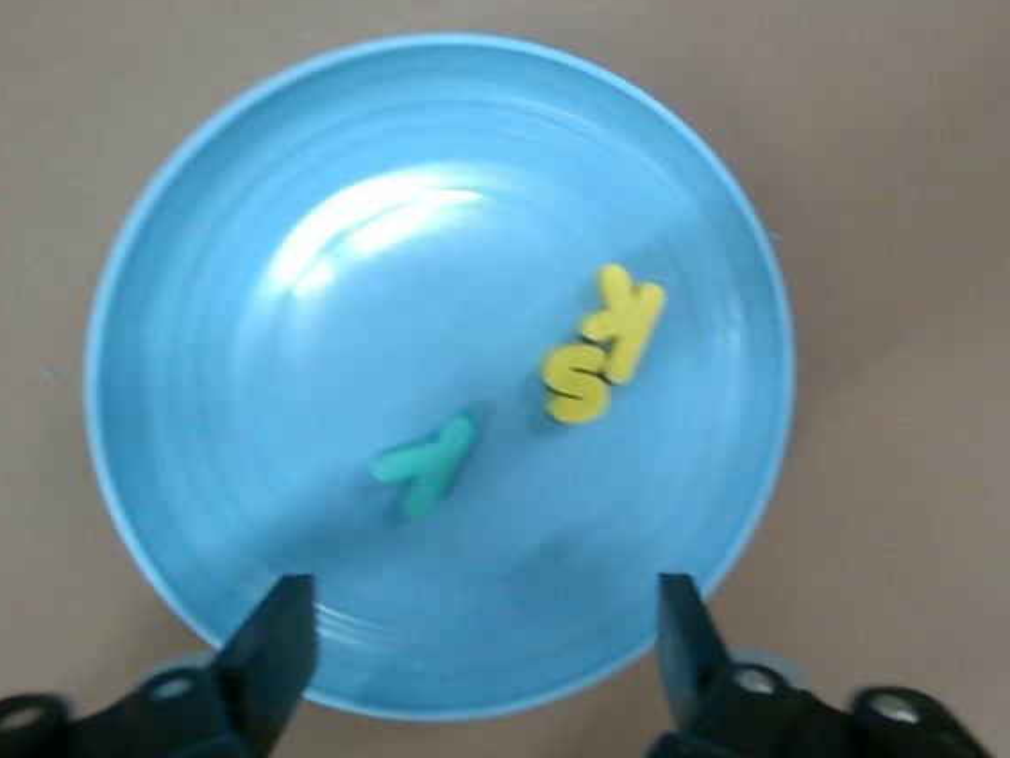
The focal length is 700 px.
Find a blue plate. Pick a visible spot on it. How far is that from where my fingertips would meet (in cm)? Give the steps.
Where the fingertips would meet: pixel (487, 598), depth ≈ 16.4 cm
Blue plate: pixel (168, 258), depth ≈ 18.4 cm
Ahead = object depth - fingertip depth = 18.4 - 16.4 = 2.0 cm
Right of the fingertips ≈ -8.6 cm
Down from the fingertips ≈ -8.3 cm
Straight-line distance = √(ahead² + right² + down²) = √(2.0² + (-8.6)² + (-8.3)²) = 12.1 cm
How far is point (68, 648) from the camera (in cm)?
20.7
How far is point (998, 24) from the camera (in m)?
0.236
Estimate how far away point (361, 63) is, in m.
0.179
